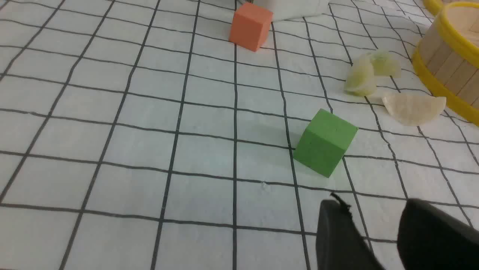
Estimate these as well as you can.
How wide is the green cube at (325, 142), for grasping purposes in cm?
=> Probably around 3.5cm.
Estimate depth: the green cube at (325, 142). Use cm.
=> It's roughly 25.8cm from the lens.
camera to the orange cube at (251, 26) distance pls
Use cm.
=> The depth is 37.2cm.
